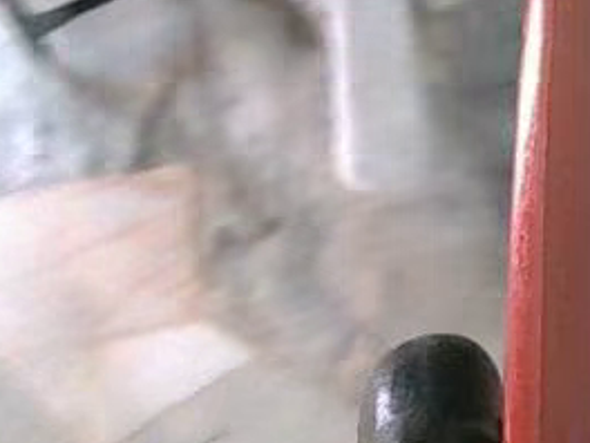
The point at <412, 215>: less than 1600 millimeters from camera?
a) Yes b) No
a)
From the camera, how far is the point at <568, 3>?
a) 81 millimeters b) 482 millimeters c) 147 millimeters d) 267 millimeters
a)
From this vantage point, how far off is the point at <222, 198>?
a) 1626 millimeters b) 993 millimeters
b)
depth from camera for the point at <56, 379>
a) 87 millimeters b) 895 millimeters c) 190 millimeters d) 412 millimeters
b)
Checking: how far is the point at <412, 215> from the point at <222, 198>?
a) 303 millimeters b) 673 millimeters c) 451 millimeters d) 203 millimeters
d)
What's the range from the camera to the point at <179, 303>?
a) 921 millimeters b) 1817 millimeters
a)
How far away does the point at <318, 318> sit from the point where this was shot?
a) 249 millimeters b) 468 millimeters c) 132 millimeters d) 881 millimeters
d)
